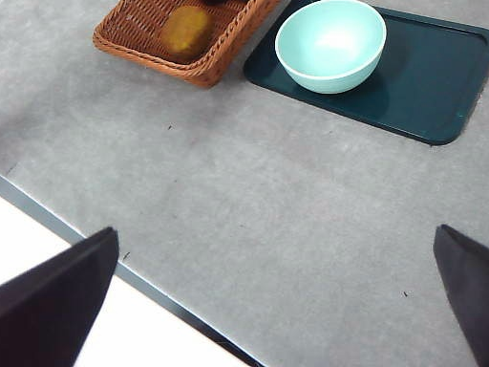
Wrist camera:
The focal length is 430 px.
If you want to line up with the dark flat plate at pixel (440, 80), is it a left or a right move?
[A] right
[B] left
A

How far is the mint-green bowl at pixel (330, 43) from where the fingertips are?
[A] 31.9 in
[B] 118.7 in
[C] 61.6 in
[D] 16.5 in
D

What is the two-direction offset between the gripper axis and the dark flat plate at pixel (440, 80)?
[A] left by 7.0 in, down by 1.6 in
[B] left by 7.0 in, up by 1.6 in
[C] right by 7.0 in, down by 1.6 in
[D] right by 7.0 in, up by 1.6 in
C

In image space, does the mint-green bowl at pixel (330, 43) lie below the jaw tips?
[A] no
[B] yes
A

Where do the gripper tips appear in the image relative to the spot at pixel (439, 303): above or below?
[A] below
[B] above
B

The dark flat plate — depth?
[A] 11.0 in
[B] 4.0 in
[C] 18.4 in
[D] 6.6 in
C

